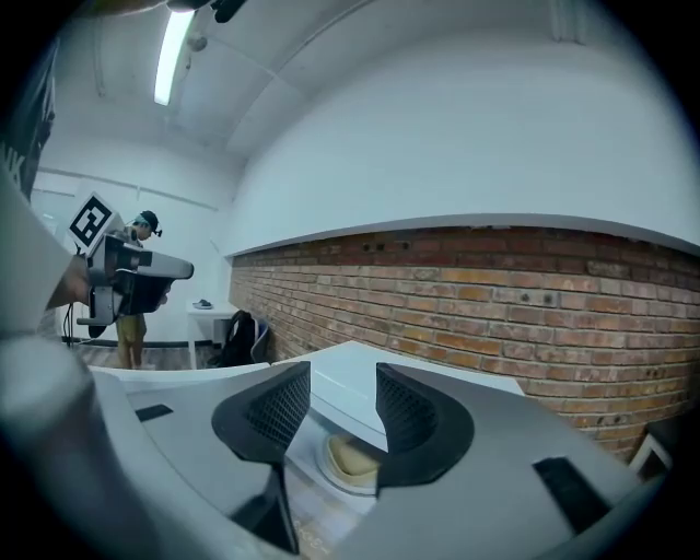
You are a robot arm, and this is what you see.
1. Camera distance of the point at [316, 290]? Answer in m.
I'd say 0.982 metres.
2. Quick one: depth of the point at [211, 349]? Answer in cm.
About 182.4 centimetres.
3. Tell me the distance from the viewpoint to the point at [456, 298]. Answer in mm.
530 millimetres.
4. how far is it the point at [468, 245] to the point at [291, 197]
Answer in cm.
About 106.3 centimetres, straight-line.
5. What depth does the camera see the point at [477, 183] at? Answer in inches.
It's 15.7 inches away.
